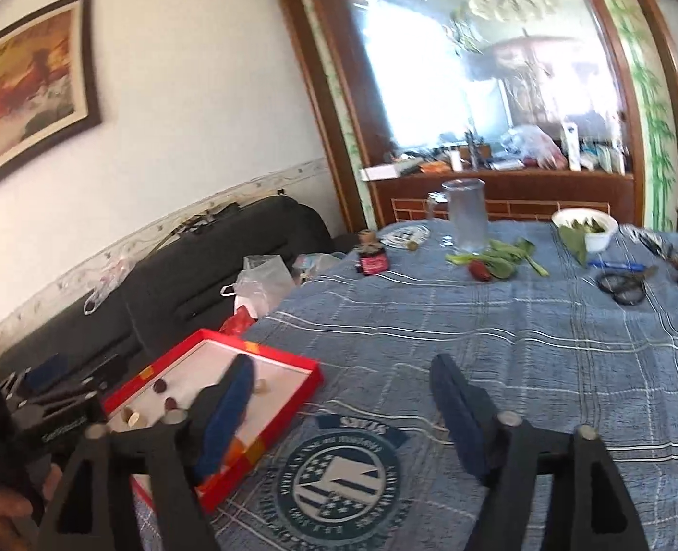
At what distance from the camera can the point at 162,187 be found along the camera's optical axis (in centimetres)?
119.7

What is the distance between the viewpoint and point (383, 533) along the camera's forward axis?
16.3 centimetres

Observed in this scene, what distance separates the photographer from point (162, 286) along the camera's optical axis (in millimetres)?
1032

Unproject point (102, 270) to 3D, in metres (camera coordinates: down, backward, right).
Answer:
(-0.031, -1.027, -1.070)

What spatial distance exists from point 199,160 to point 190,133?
157 millimetres

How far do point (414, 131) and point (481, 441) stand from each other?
5.077ft

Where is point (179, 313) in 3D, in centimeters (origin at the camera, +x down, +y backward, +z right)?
(14.9, -104.8, -63.2)

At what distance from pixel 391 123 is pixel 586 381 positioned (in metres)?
1.52

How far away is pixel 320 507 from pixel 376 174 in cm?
129.3

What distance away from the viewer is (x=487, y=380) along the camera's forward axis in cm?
27.6

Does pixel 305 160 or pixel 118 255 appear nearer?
pixel 118 255

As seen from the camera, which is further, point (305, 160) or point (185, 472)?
point (305, 160)

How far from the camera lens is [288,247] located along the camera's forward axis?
1.40 metres

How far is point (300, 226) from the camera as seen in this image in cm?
145.6

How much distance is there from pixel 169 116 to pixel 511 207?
1577 mm

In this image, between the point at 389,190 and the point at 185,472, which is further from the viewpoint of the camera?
the point at 389,190

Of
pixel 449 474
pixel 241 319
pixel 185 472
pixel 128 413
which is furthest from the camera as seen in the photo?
pixel 241 319

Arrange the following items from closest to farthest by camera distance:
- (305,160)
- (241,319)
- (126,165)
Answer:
(241,319), (126,165), (305,160)

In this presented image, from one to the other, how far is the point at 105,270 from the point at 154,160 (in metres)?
0.56

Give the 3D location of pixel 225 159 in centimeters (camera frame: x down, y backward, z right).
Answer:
(-61.7, -139.9, -59.9)

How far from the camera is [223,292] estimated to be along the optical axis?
1142 mm

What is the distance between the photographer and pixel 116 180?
103.0 centimetres

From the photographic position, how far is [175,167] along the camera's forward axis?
48.38 inches
